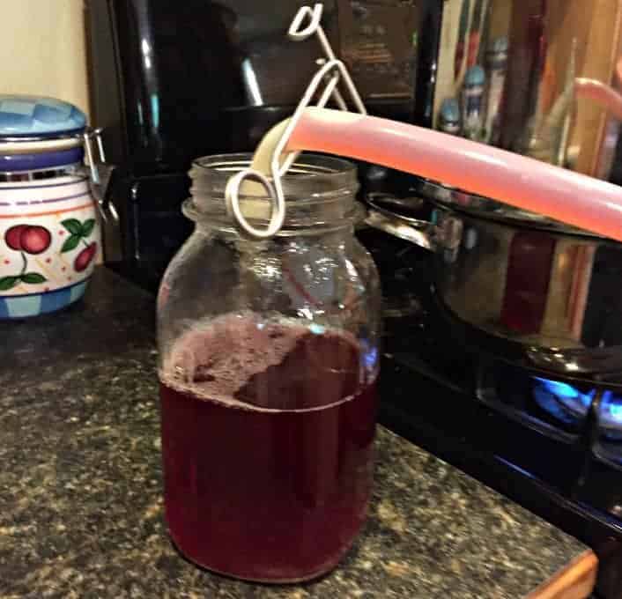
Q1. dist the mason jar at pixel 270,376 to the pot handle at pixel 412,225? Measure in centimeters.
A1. about 19.8 centimeters

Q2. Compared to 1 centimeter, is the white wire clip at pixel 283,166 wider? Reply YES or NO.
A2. YES

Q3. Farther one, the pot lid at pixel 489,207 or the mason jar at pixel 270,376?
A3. the pot lid

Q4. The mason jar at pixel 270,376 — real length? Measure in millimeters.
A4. about 185 millimeters

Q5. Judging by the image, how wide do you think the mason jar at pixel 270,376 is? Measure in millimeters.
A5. about 92 millimeters

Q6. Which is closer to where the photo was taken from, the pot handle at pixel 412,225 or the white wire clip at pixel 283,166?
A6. the white wire clip

